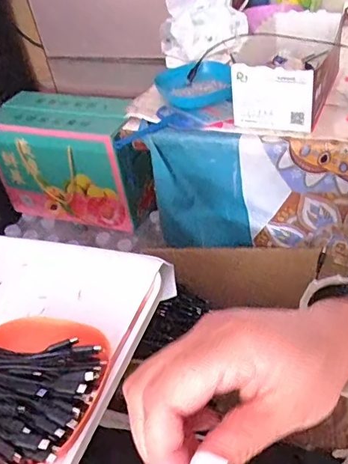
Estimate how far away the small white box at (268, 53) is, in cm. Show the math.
Opposite edges: (290, 12), (290, 133)
Actual size ≈ 19.8 cm
Apparent size = 133 - 12 = 121 px
Focal length ≈ 470 px
Depth = focal length * actual size / apparent size = 470 * 19.8 / 121 = 76.9 cm
